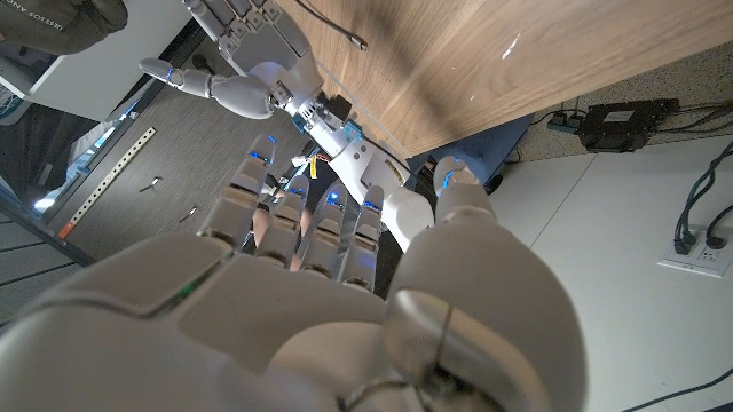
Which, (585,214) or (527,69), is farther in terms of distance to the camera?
(585,214)

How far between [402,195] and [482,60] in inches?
6.78

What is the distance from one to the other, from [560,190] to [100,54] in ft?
8.776

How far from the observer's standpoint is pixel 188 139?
1.855 m

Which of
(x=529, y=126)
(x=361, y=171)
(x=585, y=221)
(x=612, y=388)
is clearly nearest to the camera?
(x=361, y=171)

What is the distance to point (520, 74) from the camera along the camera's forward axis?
24.5 centimetres

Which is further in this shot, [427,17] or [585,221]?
[585,221]

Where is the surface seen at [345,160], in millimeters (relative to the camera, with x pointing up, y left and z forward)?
(63, 22, 337)

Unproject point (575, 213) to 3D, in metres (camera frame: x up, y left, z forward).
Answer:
(-0.005, -1.037, 1.230)

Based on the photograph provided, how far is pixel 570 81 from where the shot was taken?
0.217 meters

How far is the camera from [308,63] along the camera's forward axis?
1.019 ft

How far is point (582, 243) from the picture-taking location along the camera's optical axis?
112.9cm

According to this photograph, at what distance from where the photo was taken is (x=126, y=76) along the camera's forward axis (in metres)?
1.673

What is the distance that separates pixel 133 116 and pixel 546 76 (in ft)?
7.960

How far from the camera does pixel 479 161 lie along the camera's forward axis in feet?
4.921

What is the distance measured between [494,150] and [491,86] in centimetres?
140.1

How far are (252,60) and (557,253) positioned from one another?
1422mm

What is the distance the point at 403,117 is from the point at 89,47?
1918 millimetres

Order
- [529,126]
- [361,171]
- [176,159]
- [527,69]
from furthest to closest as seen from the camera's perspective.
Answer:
[176,159]
[529,126]
[361,171]
[527,69]

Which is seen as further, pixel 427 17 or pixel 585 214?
pixel 585 214

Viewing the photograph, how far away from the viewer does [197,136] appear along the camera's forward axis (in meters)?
1.866

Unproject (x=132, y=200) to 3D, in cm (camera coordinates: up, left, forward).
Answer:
(7.5, 163.6, 181.2)

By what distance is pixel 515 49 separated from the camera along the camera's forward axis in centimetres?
22.8
